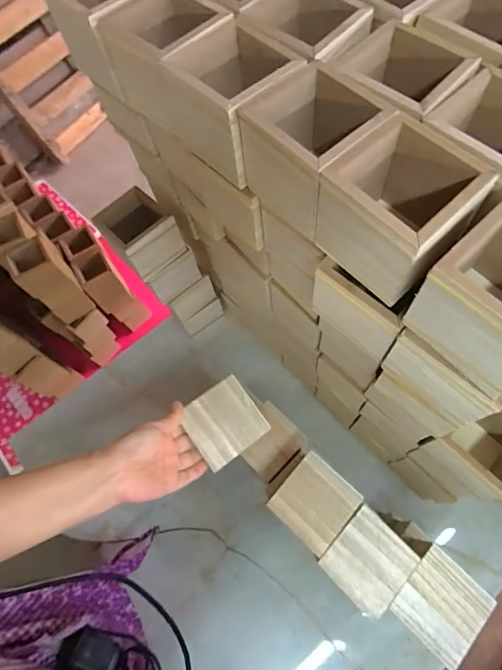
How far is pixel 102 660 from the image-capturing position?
1.795 feet

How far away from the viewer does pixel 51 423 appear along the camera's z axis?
2.951 feet

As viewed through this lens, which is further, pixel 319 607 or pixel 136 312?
pixel 136 312

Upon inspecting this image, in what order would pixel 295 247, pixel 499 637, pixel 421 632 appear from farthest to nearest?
1. pixel 499 637
2. pixel 421 632
3. pixel 295 247

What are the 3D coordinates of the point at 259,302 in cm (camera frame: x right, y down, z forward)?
(1.7, -5.7, 68.6)

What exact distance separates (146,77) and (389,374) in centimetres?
37.2

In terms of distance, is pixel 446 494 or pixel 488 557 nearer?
pixel 446 494

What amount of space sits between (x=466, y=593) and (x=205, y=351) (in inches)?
24.71

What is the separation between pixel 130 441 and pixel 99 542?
1.551 ft

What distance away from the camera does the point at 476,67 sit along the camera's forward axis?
0.308 m

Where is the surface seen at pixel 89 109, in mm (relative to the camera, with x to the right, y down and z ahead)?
(-790, -1121, 2020)

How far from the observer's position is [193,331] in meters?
0.940

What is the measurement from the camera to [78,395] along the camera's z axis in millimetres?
922

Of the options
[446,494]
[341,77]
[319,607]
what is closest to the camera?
[341,77]

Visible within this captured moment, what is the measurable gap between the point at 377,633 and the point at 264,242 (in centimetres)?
70.8

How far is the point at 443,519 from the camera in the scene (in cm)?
80.3

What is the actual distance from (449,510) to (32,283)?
1060mm

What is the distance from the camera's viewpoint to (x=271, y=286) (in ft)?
1.905

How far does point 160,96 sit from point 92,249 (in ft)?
3.052

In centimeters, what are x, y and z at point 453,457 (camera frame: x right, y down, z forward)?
(24.2, 14.3, 48.3)

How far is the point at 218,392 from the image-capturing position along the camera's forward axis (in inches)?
22.23

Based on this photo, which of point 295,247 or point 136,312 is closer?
point 295,247

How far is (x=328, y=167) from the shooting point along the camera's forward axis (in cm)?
28.3
